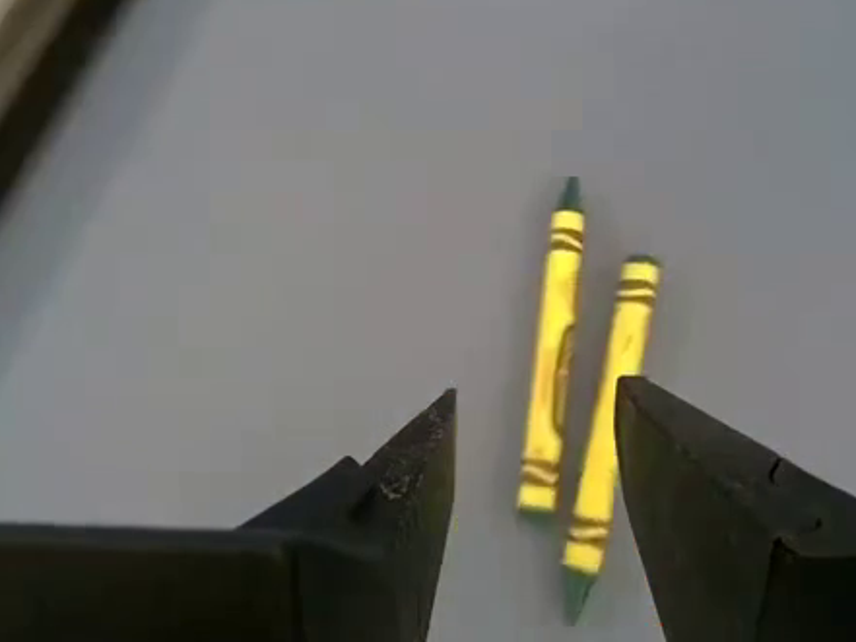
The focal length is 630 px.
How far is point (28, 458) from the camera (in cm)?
16.5
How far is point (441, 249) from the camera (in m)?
0.175
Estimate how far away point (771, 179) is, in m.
0.176
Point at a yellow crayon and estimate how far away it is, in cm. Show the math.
Location: (559, 291)
Opposite edges: (535, 513), (570, 178)
Size in the image = √((570 - 535)² + (513 - 178)²) = 337 px
Actual size ≈ 9.0 cm
Distance from the camera = focal length · actual size / size in the image = 630 · 9.0 / 337 = 16.8 cm
